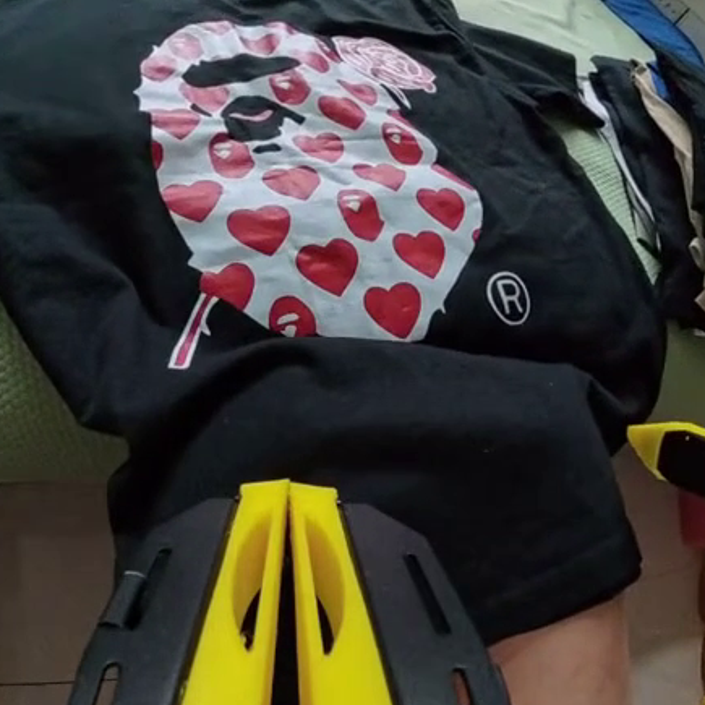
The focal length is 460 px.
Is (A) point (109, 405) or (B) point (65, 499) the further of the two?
(B) point (65, 499)

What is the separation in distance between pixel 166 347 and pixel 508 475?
0.656 ft

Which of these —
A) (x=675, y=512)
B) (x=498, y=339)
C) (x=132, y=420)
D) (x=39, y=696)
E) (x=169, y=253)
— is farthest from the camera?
(x=675, y=512)

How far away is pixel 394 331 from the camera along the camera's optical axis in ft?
1.071

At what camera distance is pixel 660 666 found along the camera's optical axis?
84.3 centimetres

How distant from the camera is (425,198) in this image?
1.210 ft

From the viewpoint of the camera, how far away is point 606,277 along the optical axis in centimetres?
40.9

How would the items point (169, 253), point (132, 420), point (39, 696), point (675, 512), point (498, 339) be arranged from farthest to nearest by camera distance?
point (675, 512), point (39, 696), point (498, 339), point (169, 253), point (132, 420)

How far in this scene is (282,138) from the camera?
0.361 m

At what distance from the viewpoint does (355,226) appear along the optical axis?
33.8 cm

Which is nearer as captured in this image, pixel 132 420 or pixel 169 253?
pixel 132 420

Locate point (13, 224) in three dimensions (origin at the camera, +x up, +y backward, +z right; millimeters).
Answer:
(99, -244, -205)

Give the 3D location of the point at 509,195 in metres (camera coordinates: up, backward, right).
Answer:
(0.150, -0.413, 0.142)

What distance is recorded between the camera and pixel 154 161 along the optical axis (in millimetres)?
306

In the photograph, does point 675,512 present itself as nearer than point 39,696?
No

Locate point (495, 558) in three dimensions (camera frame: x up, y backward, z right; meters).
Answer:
(-0.094, -0.200, 0.072)

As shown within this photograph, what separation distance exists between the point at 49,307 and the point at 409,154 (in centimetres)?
30.5

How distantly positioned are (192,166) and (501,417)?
0.891ft

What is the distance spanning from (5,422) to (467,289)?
34.6 centimetres

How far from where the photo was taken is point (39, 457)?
11.06 inches

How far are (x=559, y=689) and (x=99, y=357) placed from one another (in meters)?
0.313

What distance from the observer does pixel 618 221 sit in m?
0.474

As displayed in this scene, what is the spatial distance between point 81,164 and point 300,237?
0.161 m
